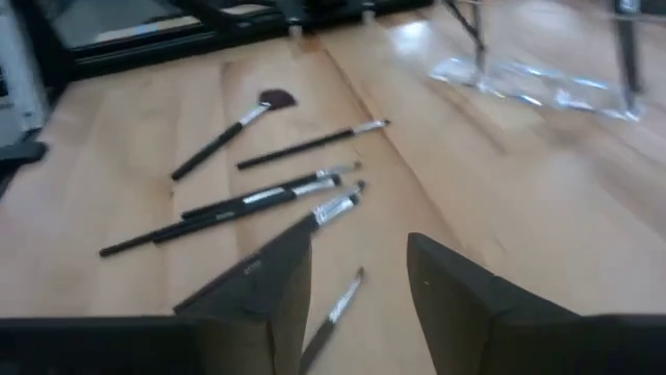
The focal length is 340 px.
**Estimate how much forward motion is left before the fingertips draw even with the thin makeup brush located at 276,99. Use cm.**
27.1

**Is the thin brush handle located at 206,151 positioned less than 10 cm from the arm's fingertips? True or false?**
False

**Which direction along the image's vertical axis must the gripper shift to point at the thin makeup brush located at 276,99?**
up

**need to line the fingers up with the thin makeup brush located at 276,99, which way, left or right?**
left

